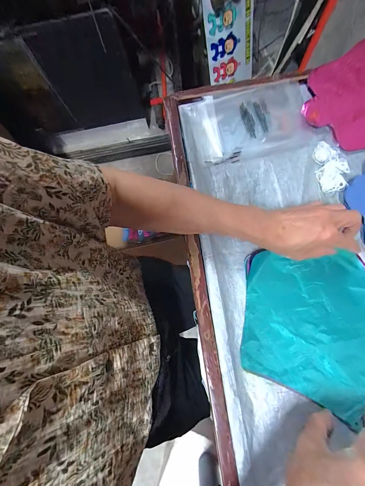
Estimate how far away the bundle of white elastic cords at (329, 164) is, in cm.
38.3
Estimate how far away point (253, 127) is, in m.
0.408
